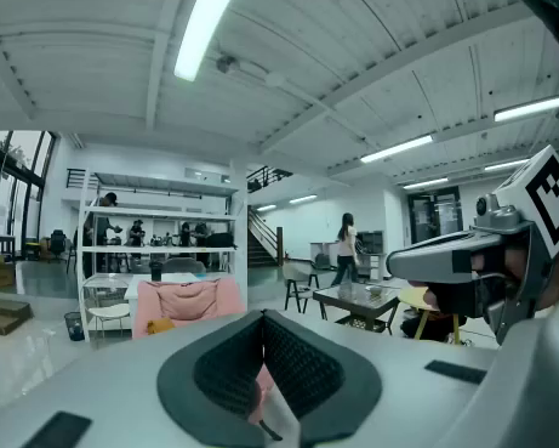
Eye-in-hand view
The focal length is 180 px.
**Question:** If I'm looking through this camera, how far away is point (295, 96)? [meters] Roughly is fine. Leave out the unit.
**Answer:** 2.1

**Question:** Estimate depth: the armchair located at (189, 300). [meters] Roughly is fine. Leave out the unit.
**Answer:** 1.0

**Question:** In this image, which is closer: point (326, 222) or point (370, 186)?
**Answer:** point (370, 186)

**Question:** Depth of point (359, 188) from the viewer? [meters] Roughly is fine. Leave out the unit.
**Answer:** 5.0

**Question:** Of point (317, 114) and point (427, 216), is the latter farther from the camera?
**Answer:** yes

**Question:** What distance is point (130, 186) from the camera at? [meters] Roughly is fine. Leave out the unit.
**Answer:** 2.1

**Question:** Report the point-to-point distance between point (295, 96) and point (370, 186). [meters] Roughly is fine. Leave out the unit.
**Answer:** 3.7

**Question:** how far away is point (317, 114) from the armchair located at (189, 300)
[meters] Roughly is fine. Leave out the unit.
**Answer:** 2.5

